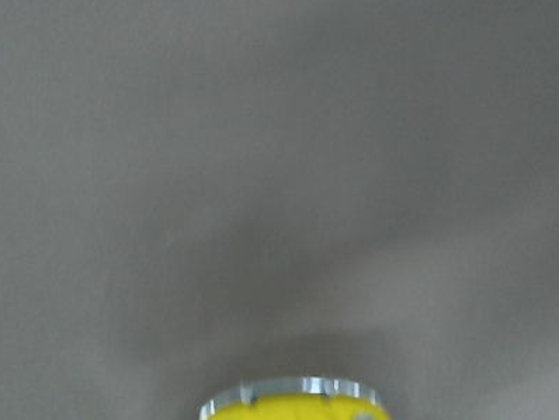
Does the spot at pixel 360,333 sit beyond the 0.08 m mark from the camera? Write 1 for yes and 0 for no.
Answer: 1
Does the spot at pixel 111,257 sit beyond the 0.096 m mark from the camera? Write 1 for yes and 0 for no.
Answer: 1
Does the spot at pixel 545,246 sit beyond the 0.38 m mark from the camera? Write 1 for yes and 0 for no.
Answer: 0
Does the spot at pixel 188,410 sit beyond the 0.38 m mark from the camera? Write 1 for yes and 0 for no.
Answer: 0
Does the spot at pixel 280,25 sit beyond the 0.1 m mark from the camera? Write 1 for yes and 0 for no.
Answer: 1
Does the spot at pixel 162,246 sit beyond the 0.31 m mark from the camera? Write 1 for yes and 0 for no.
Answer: 0
